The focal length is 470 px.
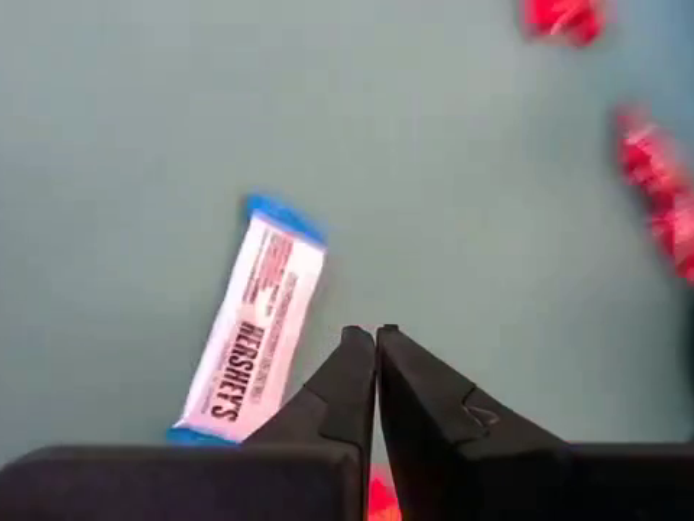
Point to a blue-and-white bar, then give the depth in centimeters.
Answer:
[250,322], 15.6 centimeters

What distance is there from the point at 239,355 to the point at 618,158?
0.294 metres

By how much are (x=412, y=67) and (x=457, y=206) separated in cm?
7.0

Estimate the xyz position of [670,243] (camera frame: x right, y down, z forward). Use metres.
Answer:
(0.229, -0.012, 0.336)

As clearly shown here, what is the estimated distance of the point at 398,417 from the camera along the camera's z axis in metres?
0.082

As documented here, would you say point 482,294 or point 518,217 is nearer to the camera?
point 482,294

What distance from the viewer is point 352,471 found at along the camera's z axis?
1.43 inches

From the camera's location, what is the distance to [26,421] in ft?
0.391

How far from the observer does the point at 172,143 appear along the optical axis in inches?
6.04

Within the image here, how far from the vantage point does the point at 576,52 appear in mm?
313

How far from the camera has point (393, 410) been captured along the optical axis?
0.279 ft

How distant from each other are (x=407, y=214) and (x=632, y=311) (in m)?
0.187

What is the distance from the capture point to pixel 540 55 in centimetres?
28.8

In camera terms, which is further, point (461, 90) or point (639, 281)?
point (639, 281)

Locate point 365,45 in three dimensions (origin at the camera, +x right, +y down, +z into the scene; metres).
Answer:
(0.008, -0.096, 0.209)

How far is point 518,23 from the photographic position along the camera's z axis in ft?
0.914

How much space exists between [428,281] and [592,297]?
128 mm

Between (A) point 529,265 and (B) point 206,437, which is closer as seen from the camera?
(B) point 206,437
